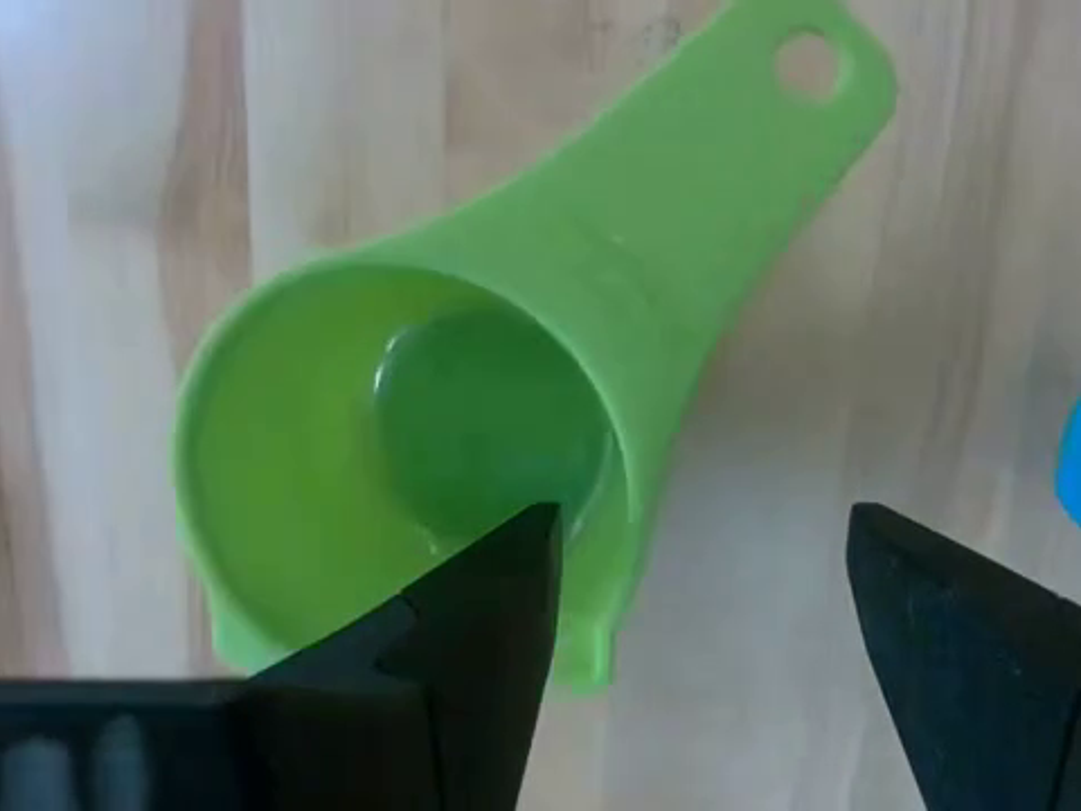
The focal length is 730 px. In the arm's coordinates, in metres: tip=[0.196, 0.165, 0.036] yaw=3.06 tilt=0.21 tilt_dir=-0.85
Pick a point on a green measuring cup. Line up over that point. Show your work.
Green measuring cup: pixel (442, 381)
Spot straight below the gripper: (732, 455)
Offset right in the picture ≈ -0.063 m
Offset up in the picture ≈ 0.015 m
Picture right, in the arm's axes = (cos(yaw), sin(yaw)) = (cos(3.06), sin(3.06)) = (-0.997, 0.082)
Picture up, in the arm's axes = (-sin(yaw), cos(yaw)) = (-0.082, -0.997)
Move = offset right × picture right + offset up × picture up = -0.063 × (-0.997, 0.082) + 0.015 × (-0.082, -0.997) = (0.062, -0.020) m
New position = tip + move = (0.196, 0.165) + (0.062, -0.020) = (0.258, 0.145) m
Distance to move = √(0.062² + (-0.020)²) = 0.065 m
Lined up to begin with (within 0.02 m)? 0.065 ≥ 0.02, so no
